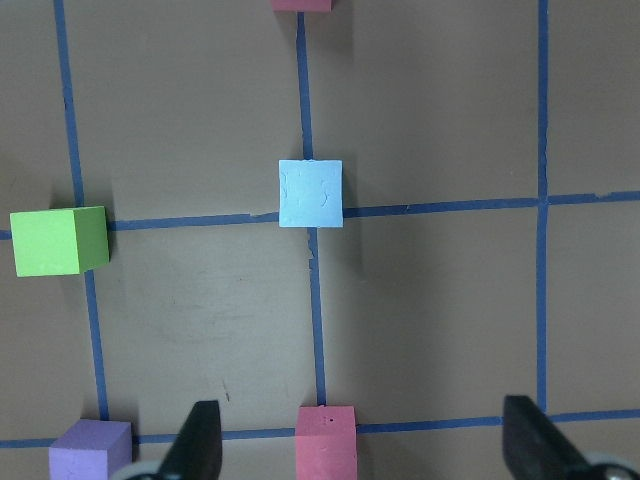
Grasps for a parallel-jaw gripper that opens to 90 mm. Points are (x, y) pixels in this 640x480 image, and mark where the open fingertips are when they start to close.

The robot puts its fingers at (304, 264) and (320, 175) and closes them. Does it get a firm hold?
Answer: No

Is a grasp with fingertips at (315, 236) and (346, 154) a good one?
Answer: Yes

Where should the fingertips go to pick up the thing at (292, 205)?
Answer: [[272, 193], [351, 193]]

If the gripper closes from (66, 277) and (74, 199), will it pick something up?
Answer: Yes

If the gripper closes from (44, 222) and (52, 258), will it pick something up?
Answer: No

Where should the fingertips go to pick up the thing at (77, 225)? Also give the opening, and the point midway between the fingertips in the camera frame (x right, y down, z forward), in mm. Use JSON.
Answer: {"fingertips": [[61, 279], [67, 198]], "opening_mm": 81, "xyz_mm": [-254, -2, 456]}

